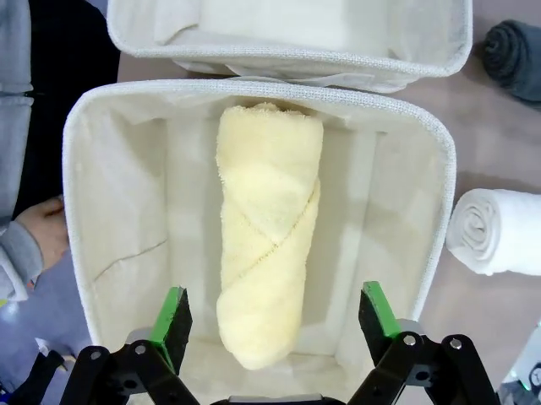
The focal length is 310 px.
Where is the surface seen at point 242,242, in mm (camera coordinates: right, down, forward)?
(-21, 26, 225)

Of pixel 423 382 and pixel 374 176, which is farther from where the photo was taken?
pixel 374 176

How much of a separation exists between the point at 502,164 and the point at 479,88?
0.279 ft

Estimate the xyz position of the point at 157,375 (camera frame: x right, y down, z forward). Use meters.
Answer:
(-0.034, 0.051, 0.079)

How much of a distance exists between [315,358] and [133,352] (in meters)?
0.287

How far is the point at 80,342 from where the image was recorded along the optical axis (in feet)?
4.494

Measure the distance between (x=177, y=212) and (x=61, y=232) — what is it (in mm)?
174

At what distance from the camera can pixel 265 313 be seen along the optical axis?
239 millimetres

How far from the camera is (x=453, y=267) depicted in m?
0.296

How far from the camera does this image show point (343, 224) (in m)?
0.286

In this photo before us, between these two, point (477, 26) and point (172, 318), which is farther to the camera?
point (477, 26)

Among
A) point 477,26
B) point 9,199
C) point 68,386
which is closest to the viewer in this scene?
point 68,386

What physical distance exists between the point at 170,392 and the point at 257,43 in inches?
10.39

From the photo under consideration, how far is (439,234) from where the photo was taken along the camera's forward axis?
147mm

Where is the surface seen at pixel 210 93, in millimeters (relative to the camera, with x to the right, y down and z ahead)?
(-30, -57, 144)

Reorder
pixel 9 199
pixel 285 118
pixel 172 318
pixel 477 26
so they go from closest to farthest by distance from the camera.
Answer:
pixel 172 318
pixel 285 118
pixel 477 26
pixel 9 199

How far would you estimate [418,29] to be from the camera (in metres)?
0.196

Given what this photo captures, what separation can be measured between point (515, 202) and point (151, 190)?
1.068ft

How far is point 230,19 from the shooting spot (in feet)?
0.787

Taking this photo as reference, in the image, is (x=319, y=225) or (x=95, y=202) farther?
(x=319, y=225)

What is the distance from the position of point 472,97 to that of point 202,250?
31.7 cm

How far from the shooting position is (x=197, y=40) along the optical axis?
0.766ft

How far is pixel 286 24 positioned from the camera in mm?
240
